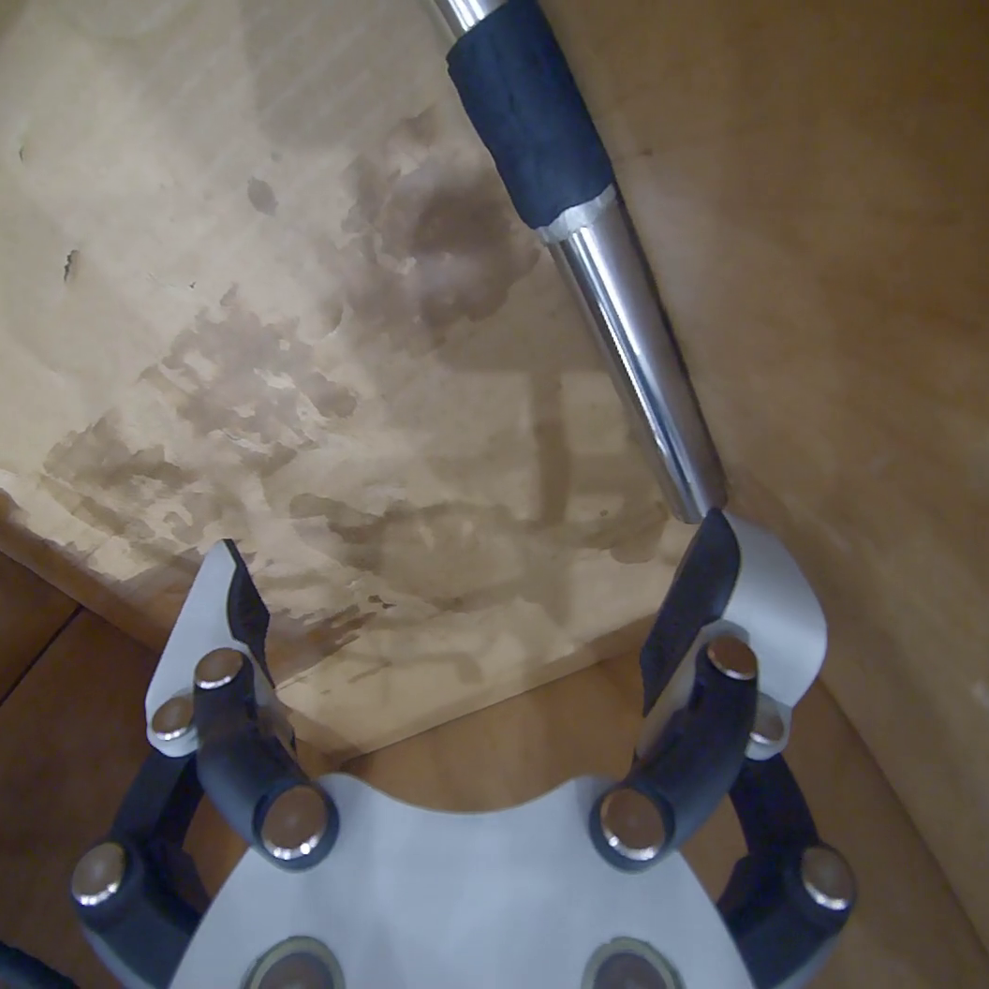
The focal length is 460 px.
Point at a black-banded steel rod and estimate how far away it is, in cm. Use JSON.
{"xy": [509, 66], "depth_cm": 7.8}
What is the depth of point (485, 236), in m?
0.103
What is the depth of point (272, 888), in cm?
5.4
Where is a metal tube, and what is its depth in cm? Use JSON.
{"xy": [599, 258], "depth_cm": 9.9}
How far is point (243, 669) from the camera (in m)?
0.079
